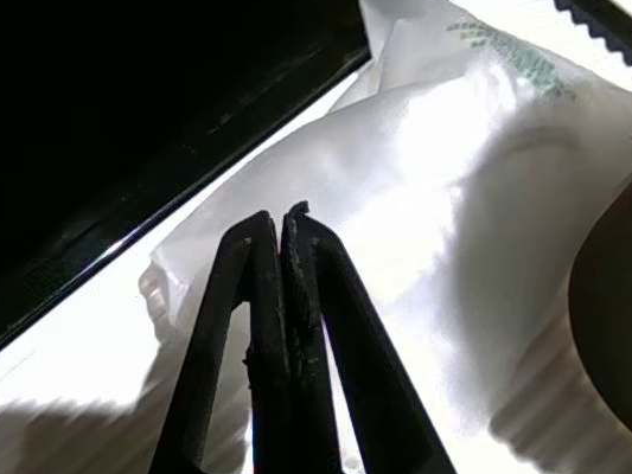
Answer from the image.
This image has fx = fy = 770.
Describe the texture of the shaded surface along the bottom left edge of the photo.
Ridged, with parallel lines

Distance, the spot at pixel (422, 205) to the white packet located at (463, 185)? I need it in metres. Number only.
0.009

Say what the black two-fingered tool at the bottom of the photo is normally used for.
Grasping and picking up objects

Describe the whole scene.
A black two-fingered gripper reaches in from the bottom, with its tips close together over a shiny, translucent white plastic bag or packet that has faint green print near the top. A dark, glossy surface with a straight edge fills the upper left, and a dark rounded shape is at the right edge. Bright light reflects off the plastic, and ribbed, shaded areas are visible near the bottom.

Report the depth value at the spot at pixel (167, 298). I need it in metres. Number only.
0.145

